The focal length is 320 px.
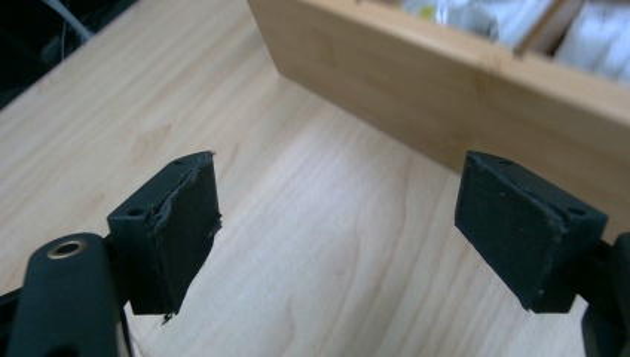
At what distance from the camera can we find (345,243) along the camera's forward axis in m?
0.167

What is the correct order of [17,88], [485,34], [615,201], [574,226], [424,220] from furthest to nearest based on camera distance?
[17,88], [424,220], [485,34], [615,201], [574,226]

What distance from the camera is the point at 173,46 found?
11.36 inches

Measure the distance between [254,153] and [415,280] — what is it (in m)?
0.122

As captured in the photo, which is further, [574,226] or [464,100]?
[464,100]

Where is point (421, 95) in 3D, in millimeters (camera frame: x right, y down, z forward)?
(47, -37, 142)

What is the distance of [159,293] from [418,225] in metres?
0.130

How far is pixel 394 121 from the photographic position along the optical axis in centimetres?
17.4

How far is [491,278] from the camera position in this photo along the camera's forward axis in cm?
14.4

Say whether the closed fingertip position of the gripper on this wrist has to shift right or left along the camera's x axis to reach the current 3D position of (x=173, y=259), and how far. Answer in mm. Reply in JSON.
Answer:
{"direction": "left", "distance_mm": 39}

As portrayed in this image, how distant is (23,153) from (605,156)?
14.66 inches

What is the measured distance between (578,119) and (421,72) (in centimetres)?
5.6

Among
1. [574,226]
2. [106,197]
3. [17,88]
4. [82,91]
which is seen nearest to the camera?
[574,226]

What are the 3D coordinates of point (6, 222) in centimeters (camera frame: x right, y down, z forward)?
(-22.3, 3.1, 23.2)

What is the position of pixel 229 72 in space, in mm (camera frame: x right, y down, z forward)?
(-67, -84, 253)

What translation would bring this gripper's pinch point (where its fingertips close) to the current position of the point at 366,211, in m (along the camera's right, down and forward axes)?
(0.017, 0.016, 0.061)

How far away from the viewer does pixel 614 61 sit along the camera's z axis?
11.4cm

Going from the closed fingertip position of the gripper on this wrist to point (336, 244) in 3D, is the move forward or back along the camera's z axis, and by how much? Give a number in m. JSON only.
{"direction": "forward", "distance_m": 0.056}

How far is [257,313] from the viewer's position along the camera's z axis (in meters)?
0.161

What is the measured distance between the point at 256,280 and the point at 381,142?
0.105 m

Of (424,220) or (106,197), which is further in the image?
(106,197)

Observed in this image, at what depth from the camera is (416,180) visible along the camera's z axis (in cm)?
17.4

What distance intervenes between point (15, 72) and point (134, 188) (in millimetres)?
1575

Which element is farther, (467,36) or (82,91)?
(82,91)

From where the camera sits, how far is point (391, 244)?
0.529 ft

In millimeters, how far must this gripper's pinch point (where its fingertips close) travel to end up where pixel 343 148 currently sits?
86

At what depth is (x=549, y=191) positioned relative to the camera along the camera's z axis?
0.199 feet
